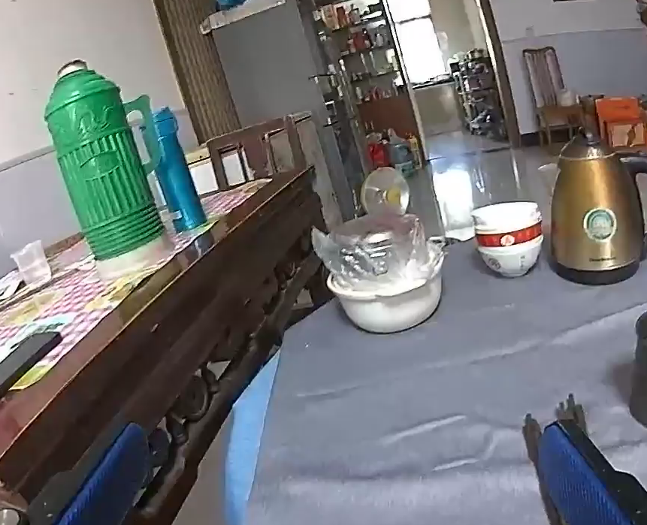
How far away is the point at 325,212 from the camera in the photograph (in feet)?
8.782

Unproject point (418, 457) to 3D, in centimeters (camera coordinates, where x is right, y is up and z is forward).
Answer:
(9.9, -20.3, 44.2)

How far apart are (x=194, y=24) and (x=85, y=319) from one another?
293.3 centimetres

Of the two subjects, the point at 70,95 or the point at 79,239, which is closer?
the point at 70,95

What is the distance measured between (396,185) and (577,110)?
251.3 cm

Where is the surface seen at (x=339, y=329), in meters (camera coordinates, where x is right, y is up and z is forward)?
(0.026, -0.109, 0.750)

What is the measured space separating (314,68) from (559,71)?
8.971 feet

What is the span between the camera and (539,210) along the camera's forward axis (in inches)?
27.78

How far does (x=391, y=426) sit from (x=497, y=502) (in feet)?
0.554

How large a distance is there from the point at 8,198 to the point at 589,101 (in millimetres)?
4615

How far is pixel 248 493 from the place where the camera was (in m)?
0.460

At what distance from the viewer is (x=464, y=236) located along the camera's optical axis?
8.584 ft

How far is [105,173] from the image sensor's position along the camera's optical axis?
613 mm

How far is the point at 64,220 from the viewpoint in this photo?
1.575 m

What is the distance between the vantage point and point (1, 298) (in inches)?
31.58

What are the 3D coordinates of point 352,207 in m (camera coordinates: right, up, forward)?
(0.206, 0.389, 3.253)

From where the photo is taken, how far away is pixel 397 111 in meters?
4.600

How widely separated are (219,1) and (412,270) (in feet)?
9.556

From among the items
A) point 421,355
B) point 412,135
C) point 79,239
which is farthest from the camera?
point 412,135

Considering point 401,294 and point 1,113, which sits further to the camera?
point 1,113

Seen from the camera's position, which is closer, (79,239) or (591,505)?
(591,505)

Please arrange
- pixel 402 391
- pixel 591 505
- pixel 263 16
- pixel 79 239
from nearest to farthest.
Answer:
1. pixel 591 505
2. pixel 402 391
3. pixel 79 239
4. pixel 263 16

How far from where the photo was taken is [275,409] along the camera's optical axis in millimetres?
589
